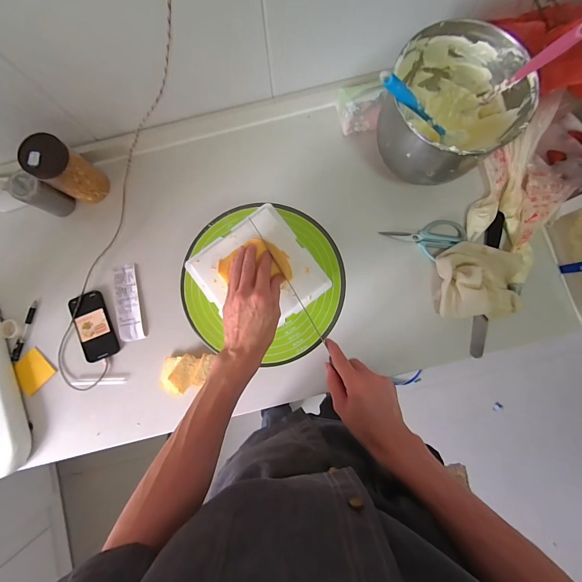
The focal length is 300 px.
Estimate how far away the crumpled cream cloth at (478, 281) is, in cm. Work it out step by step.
Opposite edges: (433, 277), (524, 277)
Physical span across the view ~ 18.8 cm
Span in pixels = 524 - 433 = 91 px
Depth = focal length * physical span / span in pixels = 300 * 18.8 / 91 = 62.0 cm
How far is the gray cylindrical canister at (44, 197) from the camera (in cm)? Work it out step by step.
Opposite edges: (7, 178), (72, 213)
Physical span across the view ~ 15.7 cm
Span in pixels = sqrt((72 - 7)**2 + (213 - 178)**2) = 74 px
Depth = focal length * physical span / span in pixels = 300 * 15.7 / 74 = 63.6 cm
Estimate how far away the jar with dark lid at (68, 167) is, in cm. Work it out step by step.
Opposite edges: (21, 142), (108, 194)
Physical span across the view ~ 20.7 cm
Span in pixels = sqrt((108 - 21)**2 + (194 - 142)**2) = 101 px
Depth = focal length * physical span / span in pixels = 300 * 20.7 / 101 = 61.5 cm
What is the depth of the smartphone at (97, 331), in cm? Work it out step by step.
Opposite edges: (83, 294), (106, 358)
Physical span across the view ~ 14.9 cm
Span in pixels = sqrt((106 - 83)**2 + (358 - 294)**2) = 68 px
Depth = focal length * physical span / span in pixels = 300 * 14.9 / 68 = 65.7 cm
